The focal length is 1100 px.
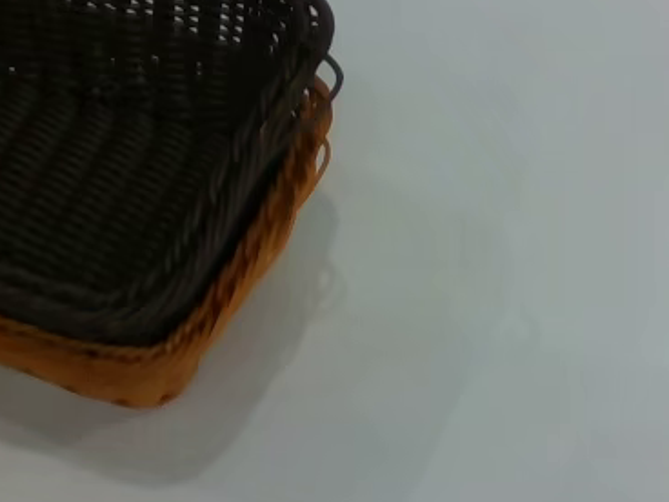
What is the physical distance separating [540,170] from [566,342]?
0.114m

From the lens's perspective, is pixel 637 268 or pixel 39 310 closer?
pixel 39 310

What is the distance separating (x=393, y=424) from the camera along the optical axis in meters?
0.534

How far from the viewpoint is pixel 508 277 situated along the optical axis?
1.924 feet

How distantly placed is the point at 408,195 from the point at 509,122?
0.269 feet

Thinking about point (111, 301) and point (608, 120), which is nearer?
point (111, 301)

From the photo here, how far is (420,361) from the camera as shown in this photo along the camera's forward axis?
0.555 m

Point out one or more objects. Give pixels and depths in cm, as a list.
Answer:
- nested baskets [8,117]: 62.9 cm

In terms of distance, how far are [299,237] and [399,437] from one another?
0.129 m

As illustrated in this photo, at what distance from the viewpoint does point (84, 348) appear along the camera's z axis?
0.470 m

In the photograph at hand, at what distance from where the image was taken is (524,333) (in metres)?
0.567

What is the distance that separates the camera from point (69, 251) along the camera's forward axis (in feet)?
1.891

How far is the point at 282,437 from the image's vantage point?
0.530 m

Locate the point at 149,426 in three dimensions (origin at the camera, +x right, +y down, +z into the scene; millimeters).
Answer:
(-89, 85, 531)

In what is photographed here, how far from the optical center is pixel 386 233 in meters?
0.602

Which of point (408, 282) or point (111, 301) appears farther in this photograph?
point (408, 282)

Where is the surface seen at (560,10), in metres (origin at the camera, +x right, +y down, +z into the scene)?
(0.142, -0.151, 0.706)

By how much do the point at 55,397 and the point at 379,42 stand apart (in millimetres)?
298
